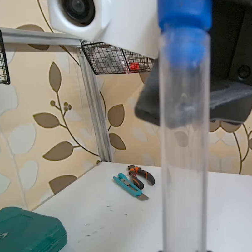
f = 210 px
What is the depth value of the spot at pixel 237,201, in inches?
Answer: 18.3 inches
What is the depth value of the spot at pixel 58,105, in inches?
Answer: 29.9 inches
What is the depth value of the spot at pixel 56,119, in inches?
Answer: 29.5 inches
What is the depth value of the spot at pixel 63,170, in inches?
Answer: 30.1 inches
